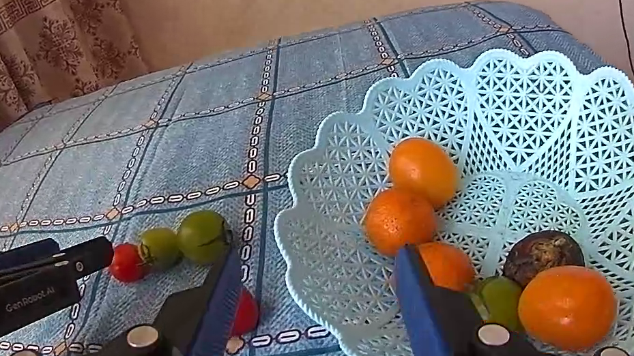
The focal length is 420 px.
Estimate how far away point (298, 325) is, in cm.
20.6
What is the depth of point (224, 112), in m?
0.409
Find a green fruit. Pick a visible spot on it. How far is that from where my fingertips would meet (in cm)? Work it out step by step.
Where the fingertips would meet: pixel (321, 263), depth ≈ 12.9 cm
Green fruit: pixel (203, 232), depth ≈ 24.4 cm
Forward = object depth − fingertip depth = 24.4 − 12.9 = 11.5 cm
Right of the fingertips ≈ -7.1 cm
Down from the fingertips ≈ 1.4 cm
Straight-line distance = √(forward² + right² + down²) = √(11.5² + (-7.1)² + 1.4²) = 13.6 cm
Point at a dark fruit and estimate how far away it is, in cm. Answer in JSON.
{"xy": [544, 250], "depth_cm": 16.7}
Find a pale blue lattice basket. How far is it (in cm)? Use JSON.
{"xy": [555, 145], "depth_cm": 23.5}
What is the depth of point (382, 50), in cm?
42.0
